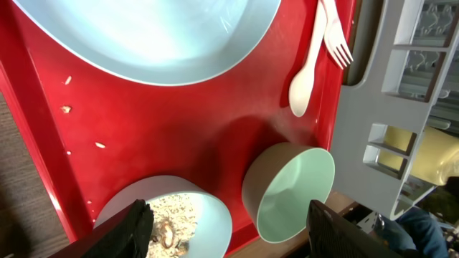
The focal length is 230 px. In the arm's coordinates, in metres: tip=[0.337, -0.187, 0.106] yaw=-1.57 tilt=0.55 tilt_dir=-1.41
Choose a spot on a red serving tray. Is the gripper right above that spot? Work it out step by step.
Red serving tray: at (191, 132)
Spot straight below the gripper: (155, 126)
Error right in the image ≈ 0.031 m
Error up in the image ≈ -0.012 m
Image right, in the arm's axes = (cos(yaw), sin(yaw)) = (cos(-1.57), sin(-1.57)) = (0.001, -1.000)
Image up, in the arm's axes = (-sin(yaw), cos(yaw)) = (1.000, 0.001)
Move = error right * image right + error up * image up = 0.031 * (0.001, -1.000) + (-0.012) * (1.000, 0.001) = (-0.012, -0.031) m
Target = tip + move = (0.337, -0.187) + (-0.012, -0.031) = (0.325, -0.218) m
Length of the move = sqrt((-0.012)^2 + (-0.031)^2) = 0.033 m
Lined up (within 0.02 m)? 0.033 >= 0.02, so no
